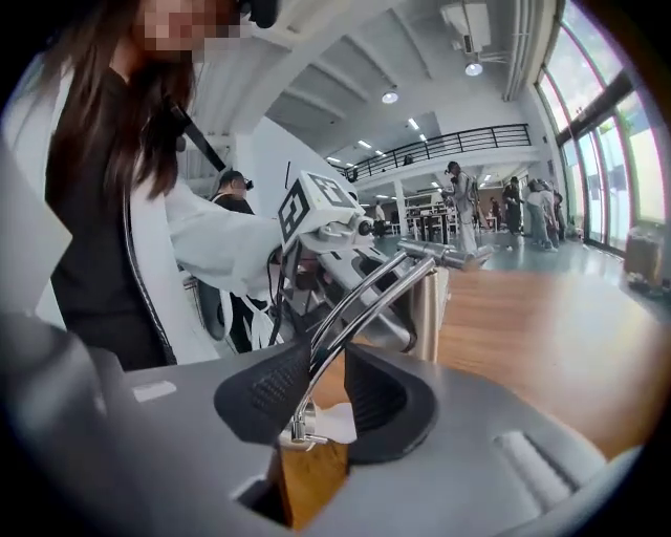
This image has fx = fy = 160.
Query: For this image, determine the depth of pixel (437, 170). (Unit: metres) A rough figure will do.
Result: around 4.60 metres
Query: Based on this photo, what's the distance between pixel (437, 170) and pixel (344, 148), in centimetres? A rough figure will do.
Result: around 432 centimetres
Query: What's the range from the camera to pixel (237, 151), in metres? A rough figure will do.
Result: around 1.70 metres
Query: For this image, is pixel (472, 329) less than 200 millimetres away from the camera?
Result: no
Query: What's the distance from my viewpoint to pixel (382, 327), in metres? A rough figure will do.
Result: around 0.11 metres
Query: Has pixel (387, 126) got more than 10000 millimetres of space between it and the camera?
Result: no
